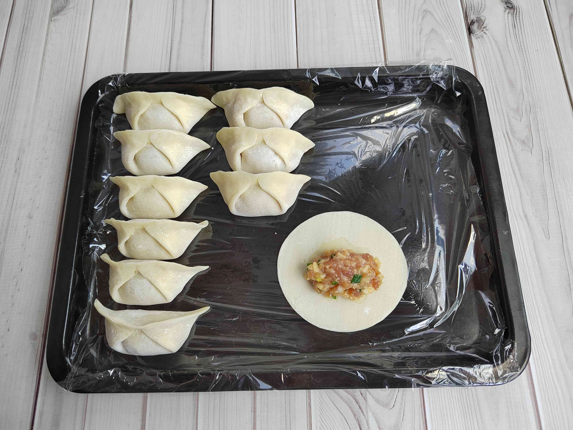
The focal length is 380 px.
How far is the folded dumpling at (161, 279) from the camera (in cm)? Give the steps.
Endpoints: (101, 255), (208, 268)
Real size ~ 8.7 cm
Size in the image = sqrt((208 - 101)**2 + (268 - 255)**2) = 108 px
Distance from the camera = focal length * real size / size in the image = 380 * 8.7 / 108 = 30.6 cm
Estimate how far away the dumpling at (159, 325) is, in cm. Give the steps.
Endpoints: (94, 302), (209, 309)
Real size ~ 8.9 cm
Size in the image = sqrt((209 - 94)**2 + (309 - 302)**2) = 115 px
Distance from the camera = focal length * real size / size in the image = 380 * 8.9 / 115 = 29.4 cm
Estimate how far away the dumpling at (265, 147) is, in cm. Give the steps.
Endpoints: (221, 145), (314, 145)
Real size ~ 8.2 cm
Size in the image = 314 - 221 = 93 px
Distance from the camera = focal length * real size / size in the image = 380 * 8.2 / 93 = 33.5 cm
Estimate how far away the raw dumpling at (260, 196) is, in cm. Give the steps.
Endpoints: (210, 176), (310, 178)
Real size ~ 8.6 cm
Size in the image = sqrt((310 - 210)**2 + (178 - 176)**2) = 100 px
Distance from the camera = focal length * real size / size in the image = 380 * 8.6 / 100 = 32.7 cm
